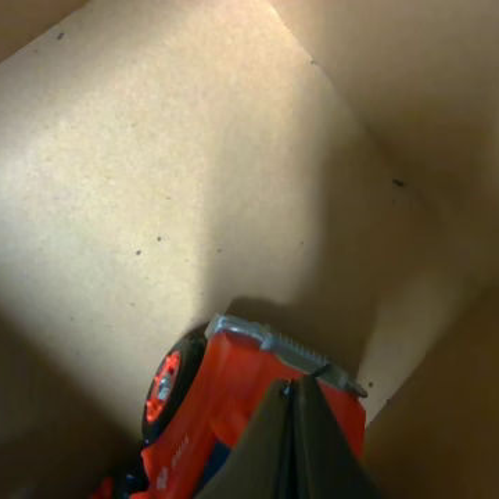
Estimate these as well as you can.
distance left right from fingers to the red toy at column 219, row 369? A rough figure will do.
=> left: 2 centimeters
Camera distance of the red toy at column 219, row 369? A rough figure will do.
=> 13 centimeters
